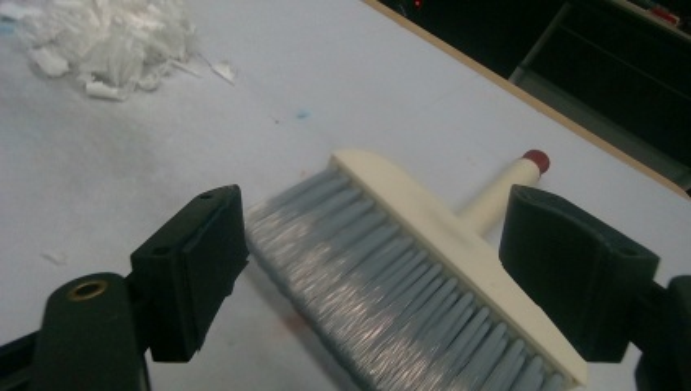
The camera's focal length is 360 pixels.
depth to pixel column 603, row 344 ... 7 centimeters.
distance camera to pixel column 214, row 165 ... 20 centimeters.
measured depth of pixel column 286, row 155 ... 22 centimeters.
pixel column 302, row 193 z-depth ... 19 centimeters.
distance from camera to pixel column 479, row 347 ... 16 centimeters.
